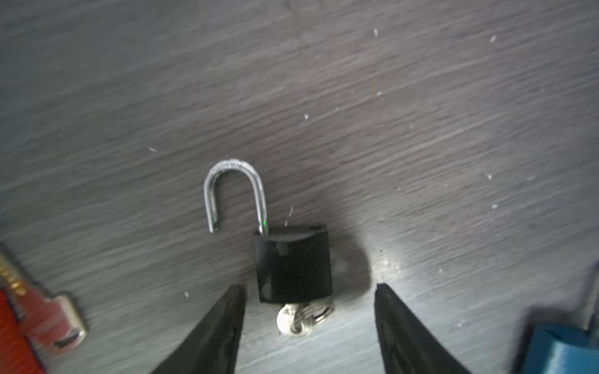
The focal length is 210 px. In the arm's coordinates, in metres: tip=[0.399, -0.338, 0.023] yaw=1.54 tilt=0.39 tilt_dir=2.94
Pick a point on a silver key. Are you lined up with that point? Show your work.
Silver key: at (292, 318)
Going straight down, the gripper lands at: (305, 299)
Gap right in the image: about -0.006 m
Gap up in the image: about -0.009 m
Image right, in the arm's axes = (cos(yaw), sin(yaw)) = (cos(1.54), sin(1.54)) = (0.031, 1.000)
Image up, in the arm's axes = (-sin(yaw), cos(yaw)) = (-1.000, 0.031)
Move = gap right * image right + gap up * image up = -0.006 * (0.031, 1.000) + (-0.009) * (-1.000, 0.031) = (0.009, -0.006) m
Target = tip + move = (0.399, -0.338) + (0.009, -0.006) = (0.408, -0.344) m
Length of the move = sqrt(0.009^2 + (-0.006)^2) = 0.011 m
Lined up (within 0.02 m)? 0.011 < 0.02, so yes
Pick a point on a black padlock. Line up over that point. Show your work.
Black padlock: at (293, 265)
Going straight down, the gripper lands at: (305, 299)
Gap right in the image: about -0.006 m
Gap up in the image: about 0.019 m
Image right, in the arm's axes = (cos(yaw), sin(yaw)) = (cos(1.54), sin(1.54)) = (0.031, 1.000)
Image up, in the arm's axes = (-sin(yaw), cos(yaw)) = (-1.000, 0.031)
Move = gap right * image right + gap up * image up = -0.006 * (0.031, 1.000) + 0.019 * (-1.000, 0.031) = (-0.019, -0.005) m
Target = tip + move = (0.399, -0.338) + (-0.019, -0.005) = (0.380, -0.343) m
Length of the move = sqrt((-0.019)^2 + (-0.005)^2) = 0.01965 m
Lined up before moving (within 0.02 m)? 0.01965 < 0.02, so yes
